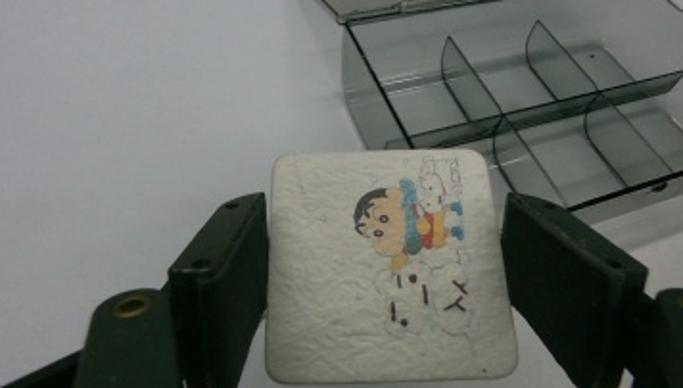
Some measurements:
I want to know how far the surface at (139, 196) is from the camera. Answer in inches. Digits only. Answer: 7.7
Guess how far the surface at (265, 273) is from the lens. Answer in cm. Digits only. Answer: 9.3
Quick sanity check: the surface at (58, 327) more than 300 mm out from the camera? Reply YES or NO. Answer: NO.
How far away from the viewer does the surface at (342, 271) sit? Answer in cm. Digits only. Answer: 9.4
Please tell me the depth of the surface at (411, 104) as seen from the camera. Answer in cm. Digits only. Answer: 23.4
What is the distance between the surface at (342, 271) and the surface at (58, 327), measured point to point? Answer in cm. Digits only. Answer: 13.5
